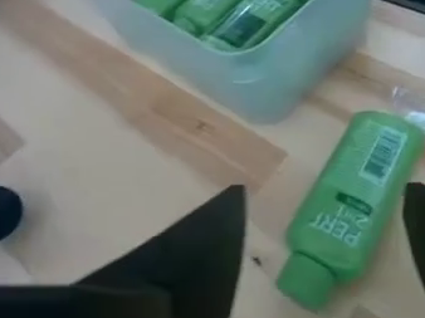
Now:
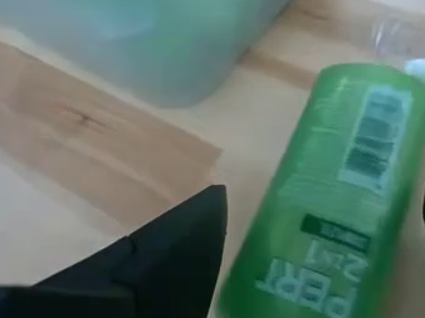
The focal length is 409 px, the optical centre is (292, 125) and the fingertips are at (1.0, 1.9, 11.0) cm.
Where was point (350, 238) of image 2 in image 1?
[362, 206]
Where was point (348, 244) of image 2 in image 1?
[360, 209]
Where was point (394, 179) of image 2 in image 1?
[389, 180]
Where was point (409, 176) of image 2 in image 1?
[398, 180]
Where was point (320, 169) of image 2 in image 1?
[349, 169]
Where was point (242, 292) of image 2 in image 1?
[300, 227]
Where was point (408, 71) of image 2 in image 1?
[407, 119]
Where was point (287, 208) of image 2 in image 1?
[328, 187]
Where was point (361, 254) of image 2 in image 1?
[366, 215]
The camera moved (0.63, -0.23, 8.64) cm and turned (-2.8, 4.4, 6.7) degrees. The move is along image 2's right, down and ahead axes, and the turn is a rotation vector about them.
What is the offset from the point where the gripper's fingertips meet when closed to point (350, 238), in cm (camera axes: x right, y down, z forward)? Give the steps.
In image 1: (362, 206)
Lens distortion: small
Corrected for the turn = (362, 206) rotated by (2.8, -4.4, -6.7) degrees = (337, 178)
Disparity in y = 178 - 238 = -60 px
Pixels from centre = 178 - 125 = 53 px
Depth = (focal length * move down - pixels from centre * move ahead) / disparity = (409 * (-0.23) - 53 * 8.64) / (-60) = (-94.07 - 457.92) / (-60) = -551.99 / (-60) = 9.2 cm
Right of the camera = (x - centre x) * depth / focal length = (350 - 292) * 9.2 / 409 = 1.3 cm
Down from the camera = (y - centre y) * depth / focal length = (238 - 125) * 9.2 / 409 = 2.5 cm
From the fingertips = (right, down, depth) - fingertips = (1.3, 2.5, 9.2) - (1.0, 1.9, 11.0) = (0.3, 0.6, -1.8) cm
Is that point where the fingertips would close? yes
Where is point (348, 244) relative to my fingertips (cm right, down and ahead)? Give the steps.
In image 1: (360, 209)
Lens distortion: small
Corrected for the turn = (360, 209) rotated by (2.8, -4.4, -6.7) degrees = (336, 181)
Disparity in y = 181 - 244 = -63 px
Pixels from centre = 181 - 125 = 56 px
Depth = (focal length * move down - pixels from centre * move ahead) / disparity = (409 * (-0.23) - 56 * 8.64) / (-63) = (-94.07 - 483.84) / (-63) = -577.91 / (-63) = 9.2 cm
Right of the camera = (x - centre x) * depth / focal length = (348 - 292) * 9.2 / 409 = 1.3 cm
Down from the camera = (y - centre y) * depth / focal length = (244 - 125) * 9.2 / 409 = 2.7 cm
From the fingertips = (right, down, depth) - fingertips = (1.3, 2.7, 9.2) - (1.0, 1.9, 11.0) = (0.3, 0.8, -1.8) cm
Is that point where the fingertips would close? yes
